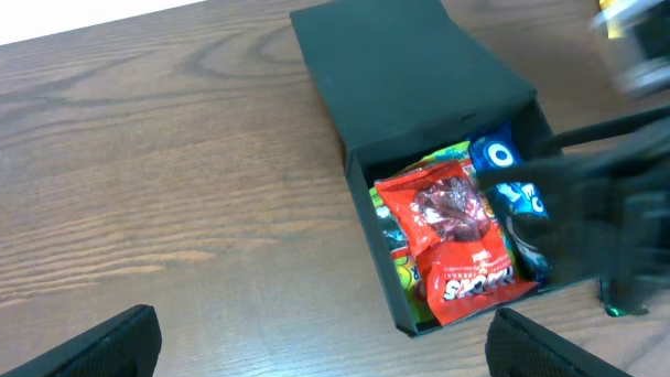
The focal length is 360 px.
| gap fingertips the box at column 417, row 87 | 35 cm |
